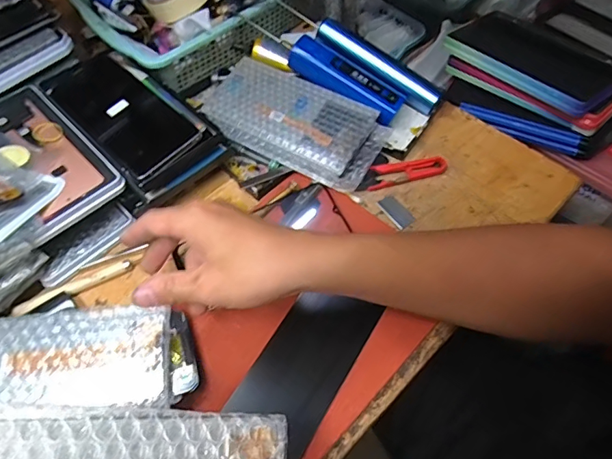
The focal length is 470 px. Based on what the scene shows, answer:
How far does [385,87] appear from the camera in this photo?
1.602 feet

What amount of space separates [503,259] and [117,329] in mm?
295

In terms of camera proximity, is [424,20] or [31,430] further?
[424,20]

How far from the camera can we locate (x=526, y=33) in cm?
54.5

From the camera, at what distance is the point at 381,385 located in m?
0.377

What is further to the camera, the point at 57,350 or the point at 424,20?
the point at 424,20

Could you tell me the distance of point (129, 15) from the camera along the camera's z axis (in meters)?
0.549

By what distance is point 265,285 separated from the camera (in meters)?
0.319

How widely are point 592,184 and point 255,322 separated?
373mm

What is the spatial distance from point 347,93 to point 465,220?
0.179 m

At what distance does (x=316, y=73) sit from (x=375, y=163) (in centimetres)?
11.5

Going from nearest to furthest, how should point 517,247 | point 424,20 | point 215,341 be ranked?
1. point 517,247
2. point 215,341
3. point 424,20

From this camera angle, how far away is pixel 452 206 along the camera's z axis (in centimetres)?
45.9

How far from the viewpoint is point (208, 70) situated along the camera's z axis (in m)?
0.543

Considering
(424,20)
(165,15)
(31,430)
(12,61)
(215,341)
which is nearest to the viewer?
(31,430)

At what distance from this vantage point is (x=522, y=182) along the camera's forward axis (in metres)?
0.466

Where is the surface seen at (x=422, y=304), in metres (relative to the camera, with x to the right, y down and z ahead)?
(0.085, 0.055, 0.346)

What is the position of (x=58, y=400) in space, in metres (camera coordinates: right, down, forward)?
(-0.176, 0.122, 0.336)

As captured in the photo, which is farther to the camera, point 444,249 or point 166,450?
point 444,249

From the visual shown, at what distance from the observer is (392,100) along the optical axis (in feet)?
1.603

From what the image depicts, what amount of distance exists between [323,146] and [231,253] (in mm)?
189

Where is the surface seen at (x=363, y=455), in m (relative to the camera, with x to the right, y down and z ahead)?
(0.075, 0.293, 0.616)

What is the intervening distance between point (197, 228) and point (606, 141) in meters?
0.448
